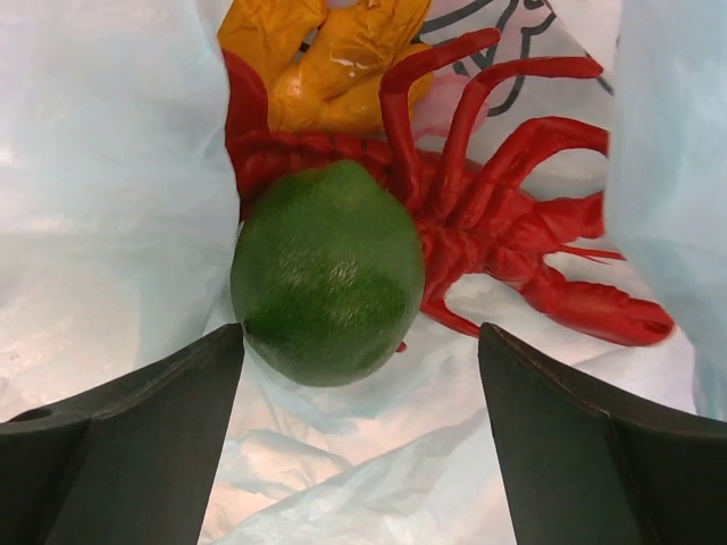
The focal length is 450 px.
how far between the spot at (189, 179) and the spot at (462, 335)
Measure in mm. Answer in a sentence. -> The distance of the spot at (189, 179) from the spot at (462, 335) is about 188 millimeters.
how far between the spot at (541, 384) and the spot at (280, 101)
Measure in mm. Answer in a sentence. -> The distance of the spot at (541, 384) from the spot at (280, 101) is about 135 millimeters.
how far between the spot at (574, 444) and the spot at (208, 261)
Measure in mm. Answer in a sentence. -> The distance of the spot at (574, 444) from the spot at (208, 261) is about 100 millimeters.
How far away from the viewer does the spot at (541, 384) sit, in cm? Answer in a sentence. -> The range from the camera to the spot at (541, 384) is 9.7 centimeters.
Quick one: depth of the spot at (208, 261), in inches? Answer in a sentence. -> The spot at (208, 261) sits 4.9 inches from the camera.
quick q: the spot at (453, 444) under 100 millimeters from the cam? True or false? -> False
